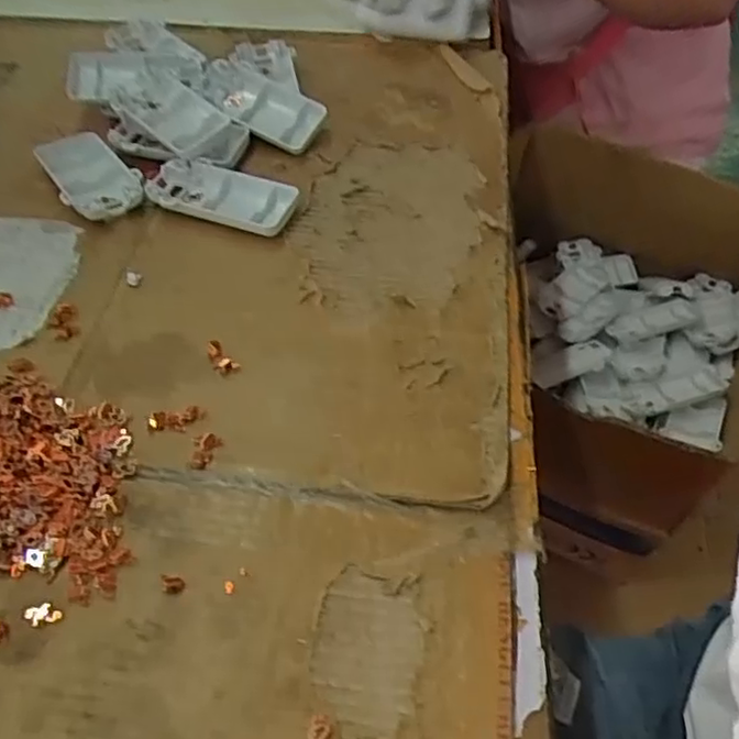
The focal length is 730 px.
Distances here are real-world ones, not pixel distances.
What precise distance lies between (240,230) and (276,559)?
0.23m

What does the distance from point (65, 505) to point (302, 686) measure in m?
0.14

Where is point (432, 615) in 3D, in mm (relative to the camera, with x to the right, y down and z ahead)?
(27, 106, 316)

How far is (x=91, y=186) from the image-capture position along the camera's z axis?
490mm

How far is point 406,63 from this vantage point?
0.61 meters

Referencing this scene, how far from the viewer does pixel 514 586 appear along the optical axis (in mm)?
332

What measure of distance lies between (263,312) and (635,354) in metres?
0.45

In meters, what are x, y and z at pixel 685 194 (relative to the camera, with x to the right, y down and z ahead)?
(0.361, -0.200, 0.837)

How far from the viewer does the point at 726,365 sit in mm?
736

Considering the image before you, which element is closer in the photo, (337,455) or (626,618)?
(337,455)

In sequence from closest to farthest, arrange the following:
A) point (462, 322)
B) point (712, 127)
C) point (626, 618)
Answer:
point (462, 322) < point (626, 618) < point (712, 127)

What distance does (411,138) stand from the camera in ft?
1.79

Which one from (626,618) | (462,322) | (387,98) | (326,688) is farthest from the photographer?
(626,618)

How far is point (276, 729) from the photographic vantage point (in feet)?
0.95

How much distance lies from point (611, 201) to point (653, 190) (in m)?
0.05

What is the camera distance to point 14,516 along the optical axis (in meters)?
0.34

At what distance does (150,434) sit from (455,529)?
0.16m

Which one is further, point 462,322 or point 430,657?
point 462,322

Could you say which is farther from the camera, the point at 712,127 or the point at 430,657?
the point at 712,127

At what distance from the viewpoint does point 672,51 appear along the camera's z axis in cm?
79.9

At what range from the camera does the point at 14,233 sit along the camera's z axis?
1.546 feet

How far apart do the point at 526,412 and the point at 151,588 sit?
8.13 inches

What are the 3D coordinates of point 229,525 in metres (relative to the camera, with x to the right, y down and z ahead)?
(-0.065, 0.072, 0.342)
